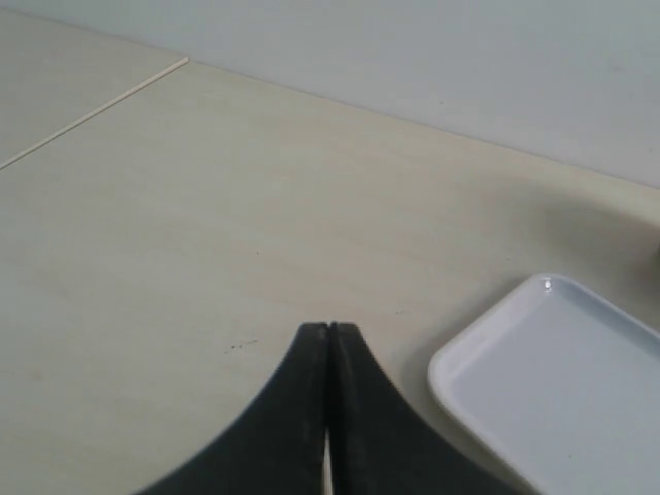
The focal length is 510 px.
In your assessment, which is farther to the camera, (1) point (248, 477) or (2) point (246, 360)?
(2) point (246, 360)

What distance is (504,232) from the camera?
49.1 centimetres

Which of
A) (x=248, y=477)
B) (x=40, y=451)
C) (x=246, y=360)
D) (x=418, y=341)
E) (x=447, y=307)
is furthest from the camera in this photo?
(x=447, y=307)

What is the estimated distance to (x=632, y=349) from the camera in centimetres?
38.8

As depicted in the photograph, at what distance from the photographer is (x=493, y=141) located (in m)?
0.656

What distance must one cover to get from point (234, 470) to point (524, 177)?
586 millimetres

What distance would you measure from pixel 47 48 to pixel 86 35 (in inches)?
2.82

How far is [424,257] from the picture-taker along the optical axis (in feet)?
1.436

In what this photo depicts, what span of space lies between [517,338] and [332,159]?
0.881 feet

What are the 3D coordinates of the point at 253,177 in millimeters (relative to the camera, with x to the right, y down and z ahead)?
(-73, -45, 493)

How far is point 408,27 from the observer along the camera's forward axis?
1.993 ft

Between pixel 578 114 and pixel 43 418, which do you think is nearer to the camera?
pixel 43 418

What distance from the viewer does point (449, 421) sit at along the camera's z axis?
31.5cm

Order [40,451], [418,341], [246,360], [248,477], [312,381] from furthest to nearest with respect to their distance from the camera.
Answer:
[418,341] → [246,360] → [40,451] → [312,381] → [248,477]

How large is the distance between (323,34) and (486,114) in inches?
8.99

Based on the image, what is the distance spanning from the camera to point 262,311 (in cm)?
35.8

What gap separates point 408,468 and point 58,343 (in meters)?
0.305

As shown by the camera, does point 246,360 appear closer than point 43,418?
No

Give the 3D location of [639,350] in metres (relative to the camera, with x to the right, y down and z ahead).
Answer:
(0.236, 0.095, 0.388)

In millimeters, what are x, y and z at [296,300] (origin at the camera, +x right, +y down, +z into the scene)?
(-23, 56, 371)

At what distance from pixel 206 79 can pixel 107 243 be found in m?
0.345

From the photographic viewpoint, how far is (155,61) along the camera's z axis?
684mm

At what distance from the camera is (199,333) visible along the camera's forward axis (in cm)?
33.4
